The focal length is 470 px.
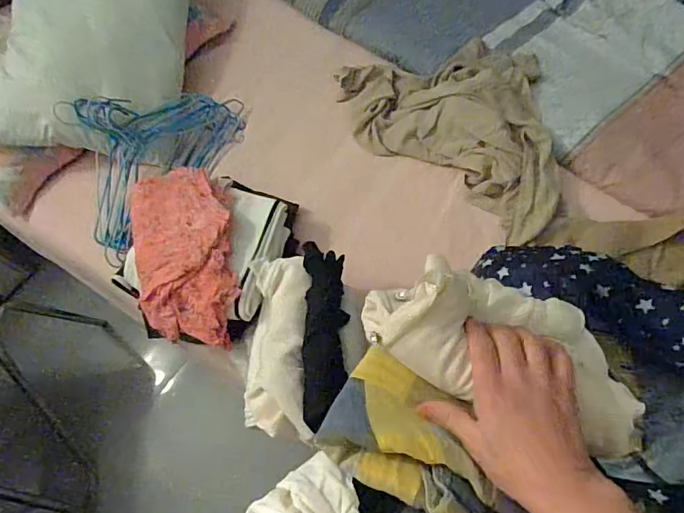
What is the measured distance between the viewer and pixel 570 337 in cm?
44.5

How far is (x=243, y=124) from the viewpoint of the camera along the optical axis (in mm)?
1056

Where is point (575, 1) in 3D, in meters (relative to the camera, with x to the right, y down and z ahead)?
(0.539, -0.590, 1.080)

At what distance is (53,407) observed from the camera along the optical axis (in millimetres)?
1143

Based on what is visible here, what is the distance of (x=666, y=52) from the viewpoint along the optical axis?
99.3 centimetres

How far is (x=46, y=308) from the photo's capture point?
1122 millimetres

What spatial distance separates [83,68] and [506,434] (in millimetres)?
967

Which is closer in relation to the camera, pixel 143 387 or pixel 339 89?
pixel 339 89

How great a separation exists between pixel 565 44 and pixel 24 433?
1.474m

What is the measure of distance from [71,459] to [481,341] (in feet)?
3.837

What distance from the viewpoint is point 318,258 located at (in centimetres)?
79.3

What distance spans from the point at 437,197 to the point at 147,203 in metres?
0.557

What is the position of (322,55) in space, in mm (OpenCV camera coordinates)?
(-46, -472, 1097)

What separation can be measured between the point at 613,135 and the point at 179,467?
1489 mm

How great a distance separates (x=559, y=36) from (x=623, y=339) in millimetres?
689

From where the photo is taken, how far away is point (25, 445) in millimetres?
1051

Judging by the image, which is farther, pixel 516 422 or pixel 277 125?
pixel 277 125

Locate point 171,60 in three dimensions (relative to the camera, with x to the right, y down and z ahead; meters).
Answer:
(-0.366, -0.422, 1.008)

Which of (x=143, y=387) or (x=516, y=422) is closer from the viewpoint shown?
(x=516, y=422)

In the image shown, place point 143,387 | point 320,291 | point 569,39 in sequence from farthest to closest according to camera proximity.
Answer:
point 143,387 > point 569,39 > point 320,291

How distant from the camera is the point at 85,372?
4.094 ft

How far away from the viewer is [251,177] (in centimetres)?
102.1

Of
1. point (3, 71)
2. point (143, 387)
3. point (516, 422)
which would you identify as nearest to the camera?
point (516, 422)
